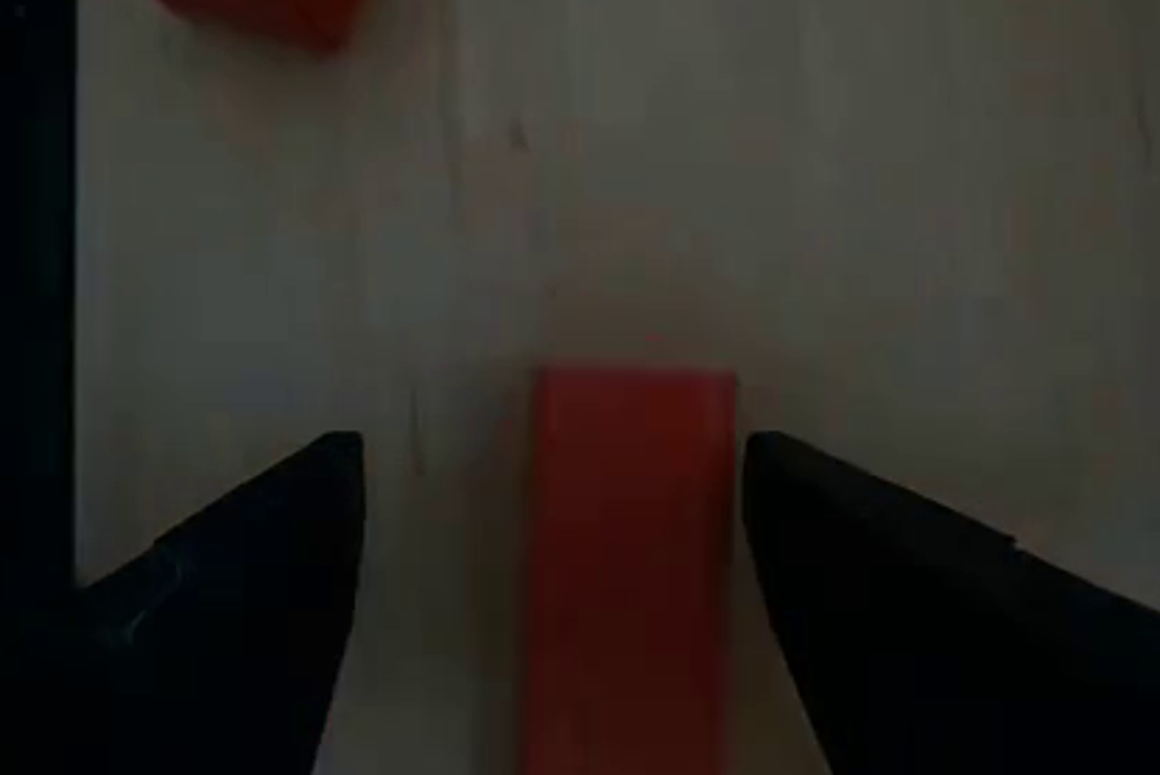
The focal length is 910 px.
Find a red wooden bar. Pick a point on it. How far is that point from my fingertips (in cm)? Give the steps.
Where the fingertips would meet: pixel (562, 466), depth ~ 10.9 cm
Red wooden bar: pixel (635, 560), depth ~ 9.8 cm
Forward = object depth - fingertip depth = 9.8 - 10.9 = -1.1 cm
Right of the fingertips ~ 0.7 cm
Down from the fingertips ~ 0.8 cm
Distance = sqrt(forward**2 + right**2 + down**2) = sqrt((-1.1)**2 + 0.7**2 + 0.8**2) = 1.5 cm
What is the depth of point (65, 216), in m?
0.13
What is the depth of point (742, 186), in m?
0.12
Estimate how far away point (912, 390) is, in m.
0.11
